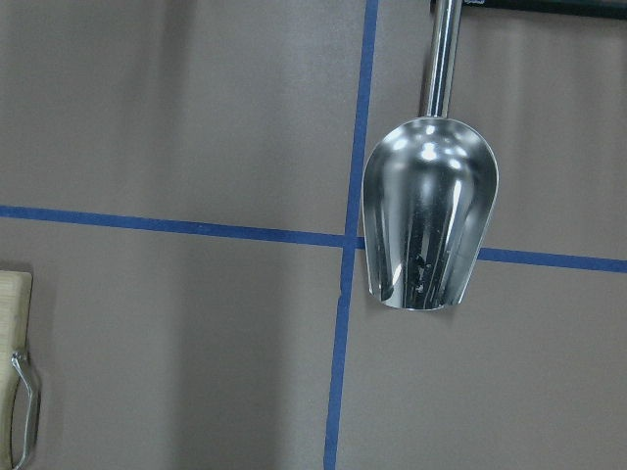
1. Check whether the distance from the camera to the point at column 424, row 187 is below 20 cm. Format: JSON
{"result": false}
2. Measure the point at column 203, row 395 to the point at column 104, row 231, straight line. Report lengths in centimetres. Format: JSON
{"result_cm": 15.7}
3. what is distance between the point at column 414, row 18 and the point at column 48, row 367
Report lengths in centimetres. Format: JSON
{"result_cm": 41.7}
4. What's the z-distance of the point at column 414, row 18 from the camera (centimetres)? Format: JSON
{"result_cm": 37.1}
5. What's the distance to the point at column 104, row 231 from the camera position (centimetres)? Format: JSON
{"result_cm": 37.5}
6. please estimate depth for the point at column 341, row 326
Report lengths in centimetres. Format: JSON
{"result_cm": 36.4}
